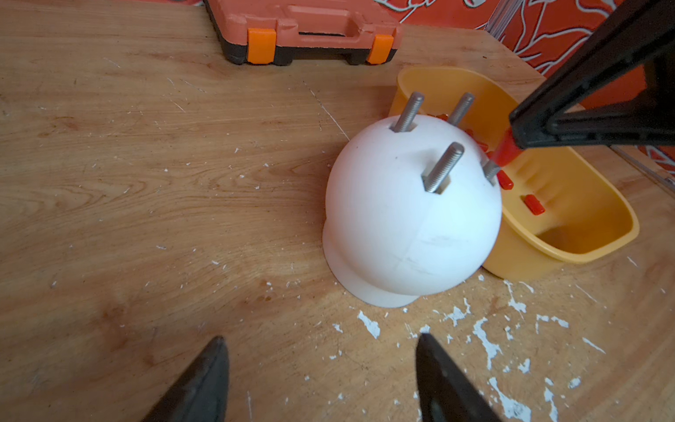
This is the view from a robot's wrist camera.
Is point (104, 110) farther from the camera than point (134, 264), or is it the other way around?
Answer: point (104, 110)
What is the true 3D distance from point (319, 412) to the white dome seen at (409, 223), in centimeters? Just the number.
Answer: 11.8
Seen from the camera, which is farther off, the red sleeve seen at (505, 149) or the yellow tray seen at (533, 262)?
Answer: yellow tray
